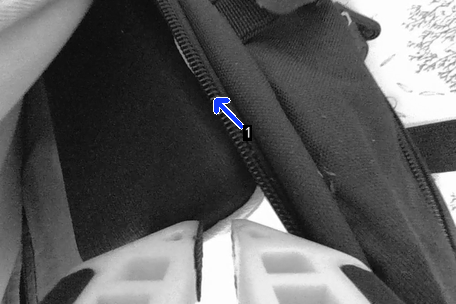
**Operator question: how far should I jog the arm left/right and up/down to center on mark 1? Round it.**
You'd go 0 cm left and 4 cm up.

